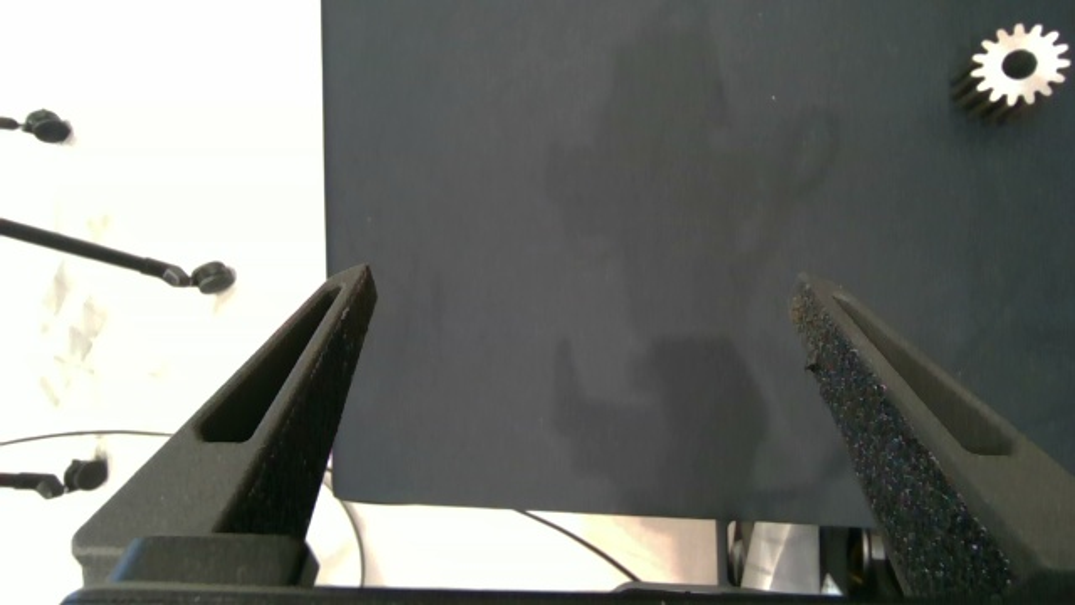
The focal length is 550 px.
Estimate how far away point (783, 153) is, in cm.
32.6
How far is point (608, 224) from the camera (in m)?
0.352
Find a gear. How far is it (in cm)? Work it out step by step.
Location: (1013, 73)
Endpoints: (982, 46), (1038, 95)
Apparent size = sqrt((1038 - 982)^2 + (95 - 46)^2) = 74 px
True size ≈ 3.6 cm
Distance = focal length * true size / apparent size = 550 * 3.6 / 74 = 26.8 cm
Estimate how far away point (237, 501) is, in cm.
7.2
